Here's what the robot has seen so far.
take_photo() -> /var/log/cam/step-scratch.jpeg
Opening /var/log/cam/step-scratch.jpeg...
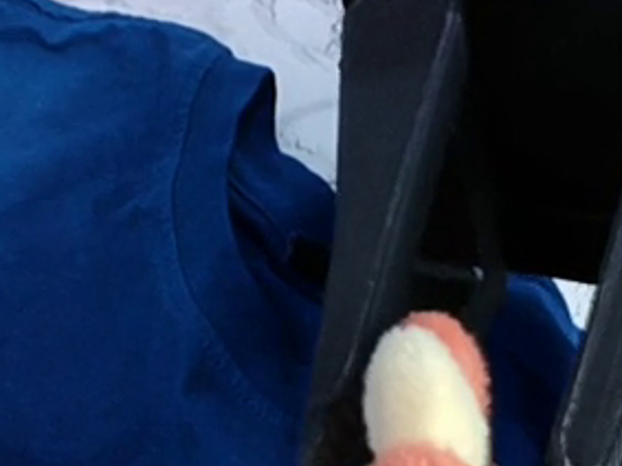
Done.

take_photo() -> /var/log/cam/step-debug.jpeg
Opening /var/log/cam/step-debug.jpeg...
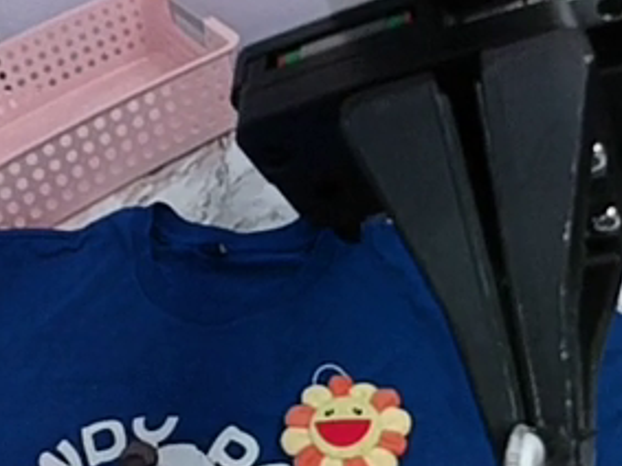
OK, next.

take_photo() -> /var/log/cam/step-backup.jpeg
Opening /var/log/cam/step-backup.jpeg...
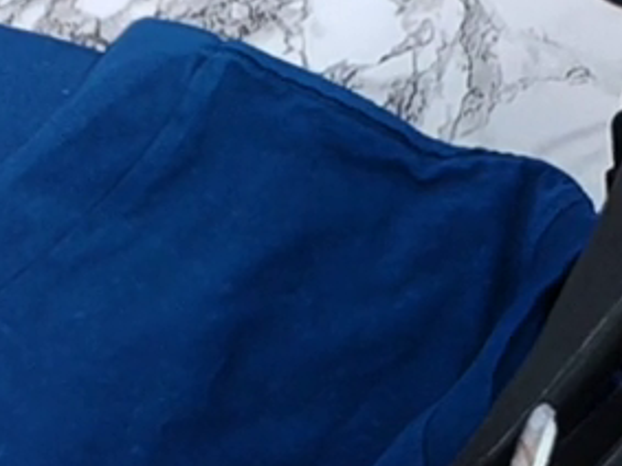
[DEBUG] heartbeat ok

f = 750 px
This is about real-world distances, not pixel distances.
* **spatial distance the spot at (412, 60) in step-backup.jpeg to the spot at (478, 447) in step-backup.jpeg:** 8 in.
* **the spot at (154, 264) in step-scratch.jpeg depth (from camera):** 8 in.
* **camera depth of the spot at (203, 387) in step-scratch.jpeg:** 7 in.
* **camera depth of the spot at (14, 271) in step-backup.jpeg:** 8 in.
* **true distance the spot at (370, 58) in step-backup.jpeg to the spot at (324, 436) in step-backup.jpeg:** 6 in.
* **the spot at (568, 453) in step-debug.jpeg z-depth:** 4 in.
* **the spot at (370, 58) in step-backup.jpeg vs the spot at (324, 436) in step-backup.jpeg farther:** The spot at (370, 58) in step-backup.jpeg.
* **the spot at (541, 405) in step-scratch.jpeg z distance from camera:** 8 in.
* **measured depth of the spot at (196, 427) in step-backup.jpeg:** 8 in.
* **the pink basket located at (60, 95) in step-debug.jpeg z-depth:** 29 in.
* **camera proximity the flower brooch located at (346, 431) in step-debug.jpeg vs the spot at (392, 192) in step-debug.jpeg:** The spot at (392, 192) in step-debug.jpeg.
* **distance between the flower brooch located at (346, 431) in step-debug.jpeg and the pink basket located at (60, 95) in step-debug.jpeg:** 20 in.
